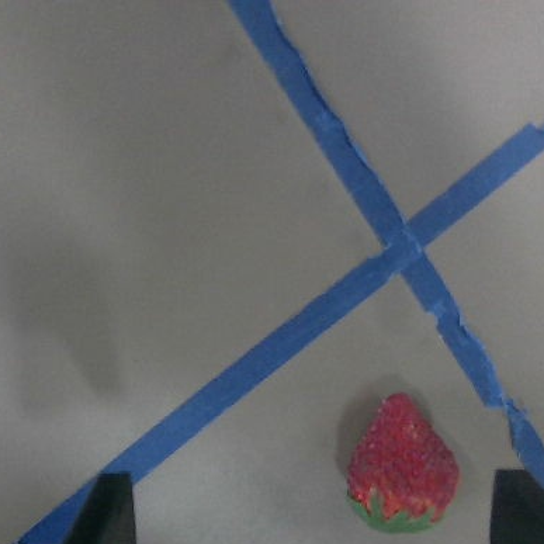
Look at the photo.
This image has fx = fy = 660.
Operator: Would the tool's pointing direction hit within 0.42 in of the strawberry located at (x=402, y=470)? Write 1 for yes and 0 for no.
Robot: 0
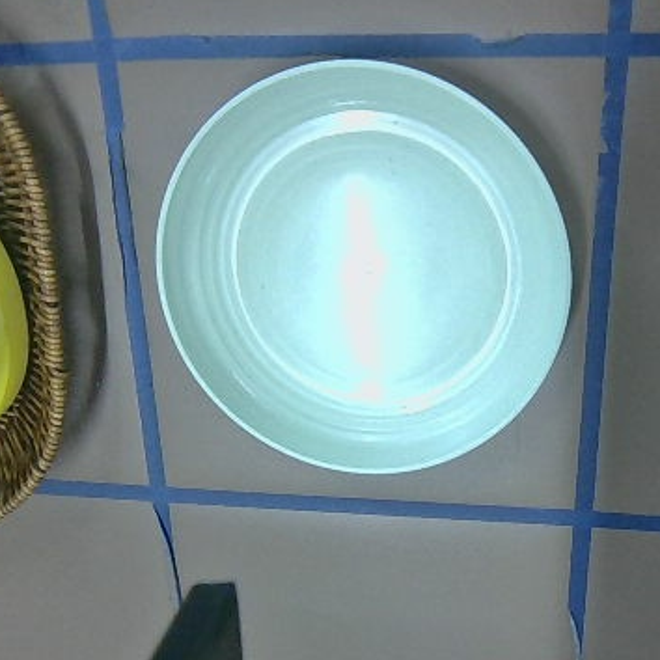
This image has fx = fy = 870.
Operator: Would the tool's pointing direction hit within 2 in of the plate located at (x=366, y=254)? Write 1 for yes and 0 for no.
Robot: 0
